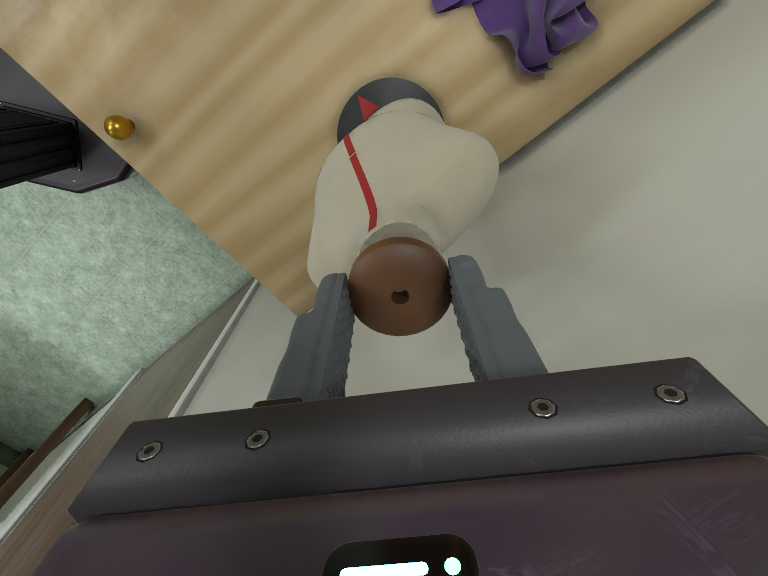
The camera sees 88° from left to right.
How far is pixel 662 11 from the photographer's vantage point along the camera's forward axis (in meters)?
0.469

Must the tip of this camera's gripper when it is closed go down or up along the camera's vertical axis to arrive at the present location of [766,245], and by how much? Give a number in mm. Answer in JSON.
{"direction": "up", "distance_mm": 23}

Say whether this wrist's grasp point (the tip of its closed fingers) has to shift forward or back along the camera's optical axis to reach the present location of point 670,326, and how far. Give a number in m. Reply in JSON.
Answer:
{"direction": "forward", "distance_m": 0.060}

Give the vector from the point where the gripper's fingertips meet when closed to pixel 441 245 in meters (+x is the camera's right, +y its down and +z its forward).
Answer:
(0.024, -0.021, 0.045)

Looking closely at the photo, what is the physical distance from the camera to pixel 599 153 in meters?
0.414

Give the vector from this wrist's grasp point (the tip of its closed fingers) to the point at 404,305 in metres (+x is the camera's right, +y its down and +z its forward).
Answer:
(0.002, 0.008, -0.006)

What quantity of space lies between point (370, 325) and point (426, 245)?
1.57 inches

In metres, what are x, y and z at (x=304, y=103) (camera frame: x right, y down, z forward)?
(-0.103, -0.240, 0.518)

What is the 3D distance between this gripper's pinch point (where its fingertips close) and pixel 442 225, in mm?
56

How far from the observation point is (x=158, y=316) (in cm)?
160.2

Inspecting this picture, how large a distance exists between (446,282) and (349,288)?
38 mm

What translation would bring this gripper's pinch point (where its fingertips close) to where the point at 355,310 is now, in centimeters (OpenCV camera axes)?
(-1.8, 1.0, -0.3)

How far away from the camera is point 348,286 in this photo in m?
0.157

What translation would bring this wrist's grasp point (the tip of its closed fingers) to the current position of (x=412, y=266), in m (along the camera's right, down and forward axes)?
(0.004, -0.007, -0.014)

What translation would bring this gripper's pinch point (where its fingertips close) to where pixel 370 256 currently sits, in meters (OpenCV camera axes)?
(-0.012, -0.011, -0.014)

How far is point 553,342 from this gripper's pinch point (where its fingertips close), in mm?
159

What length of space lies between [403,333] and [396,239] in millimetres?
40

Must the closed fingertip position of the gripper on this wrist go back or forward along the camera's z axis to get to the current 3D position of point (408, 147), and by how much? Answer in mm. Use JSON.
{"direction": "forward", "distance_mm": 54}

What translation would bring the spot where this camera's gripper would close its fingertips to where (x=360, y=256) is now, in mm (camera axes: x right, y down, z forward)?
(-16, -11, -9)

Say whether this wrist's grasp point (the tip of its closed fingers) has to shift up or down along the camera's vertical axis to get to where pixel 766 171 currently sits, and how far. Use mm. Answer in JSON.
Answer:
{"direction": "up", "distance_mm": 74}
